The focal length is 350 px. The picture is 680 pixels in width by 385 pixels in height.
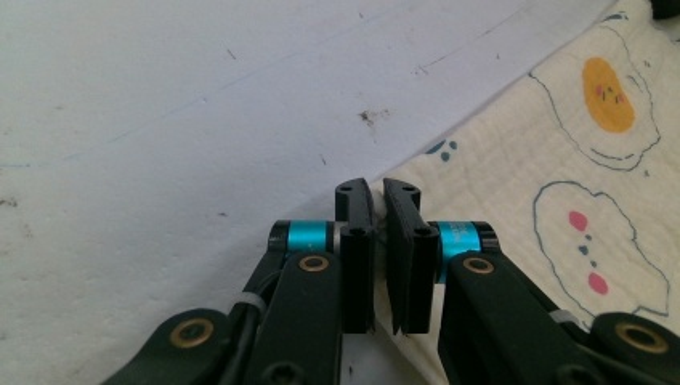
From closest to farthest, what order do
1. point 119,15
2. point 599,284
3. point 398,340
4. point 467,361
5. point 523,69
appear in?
point 467,361, point 398,340, point 599,284, point 119,15, point 523,69

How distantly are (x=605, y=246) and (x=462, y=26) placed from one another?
0.121 meters

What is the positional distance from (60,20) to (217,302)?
11.7 centimetres

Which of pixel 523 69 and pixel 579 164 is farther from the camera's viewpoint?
pixel 523 69

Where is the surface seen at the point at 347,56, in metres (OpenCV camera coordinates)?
(0.003, -0.058, 0.149)

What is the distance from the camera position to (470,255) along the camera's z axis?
0.073 metres

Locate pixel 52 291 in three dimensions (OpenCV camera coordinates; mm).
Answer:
(-75, 26, 90)

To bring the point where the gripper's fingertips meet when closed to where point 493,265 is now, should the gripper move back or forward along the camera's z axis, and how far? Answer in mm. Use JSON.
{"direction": "back", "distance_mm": 43}

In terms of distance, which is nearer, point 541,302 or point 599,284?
point 541,302

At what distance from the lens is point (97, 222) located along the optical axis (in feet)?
0.326

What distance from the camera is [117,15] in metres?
0.131

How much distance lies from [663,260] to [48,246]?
0.202m

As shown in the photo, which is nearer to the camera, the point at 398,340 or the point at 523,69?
the point at 398,340

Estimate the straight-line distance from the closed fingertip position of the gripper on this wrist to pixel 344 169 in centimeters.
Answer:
2.1

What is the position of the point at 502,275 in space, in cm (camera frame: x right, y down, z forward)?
(3.1, 1.6, 6.7)

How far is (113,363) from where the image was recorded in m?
0.087

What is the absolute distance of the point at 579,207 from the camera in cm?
13.0

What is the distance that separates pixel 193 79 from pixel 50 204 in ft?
0.198

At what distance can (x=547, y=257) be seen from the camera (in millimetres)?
110

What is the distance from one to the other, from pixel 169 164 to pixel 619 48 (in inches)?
9.45

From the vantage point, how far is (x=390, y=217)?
0.300 ft

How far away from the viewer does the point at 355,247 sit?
7.6 cm

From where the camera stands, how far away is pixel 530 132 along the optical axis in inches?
5.72

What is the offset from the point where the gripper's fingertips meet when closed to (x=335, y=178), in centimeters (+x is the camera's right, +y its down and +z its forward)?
(-1.1, -1.2, 0.9)

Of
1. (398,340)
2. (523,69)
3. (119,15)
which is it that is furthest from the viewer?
(523,69)

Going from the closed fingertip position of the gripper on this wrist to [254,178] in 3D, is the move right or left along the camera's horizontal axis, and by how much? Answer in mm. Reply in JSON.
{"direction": "left", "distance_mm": 38}
